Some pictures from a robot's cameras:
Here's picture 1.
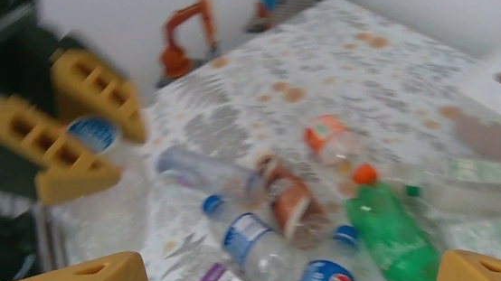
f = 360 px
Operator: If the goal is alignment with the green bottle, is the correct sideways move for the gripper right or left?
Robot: right
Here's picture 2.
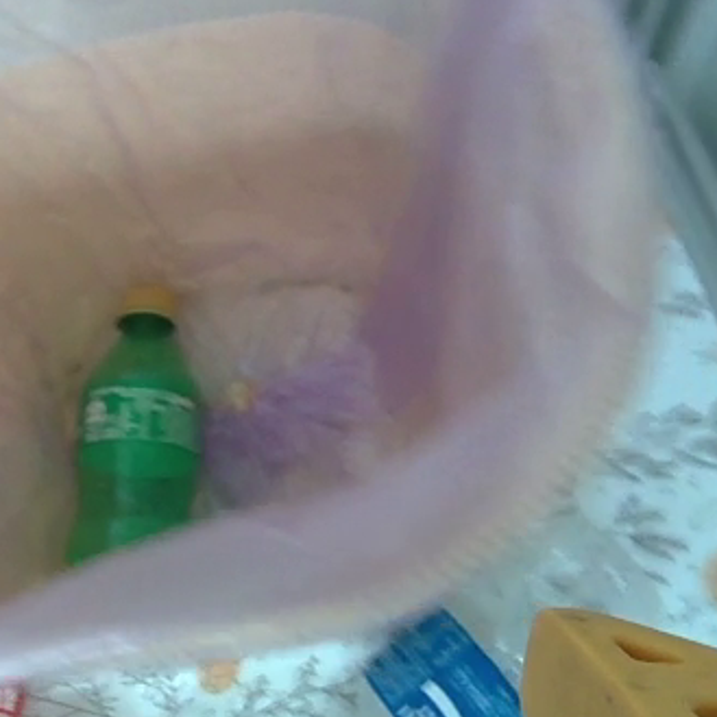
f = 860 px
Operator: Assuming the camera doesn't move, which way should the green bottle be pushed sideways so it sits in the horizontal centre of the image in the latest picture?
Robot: right
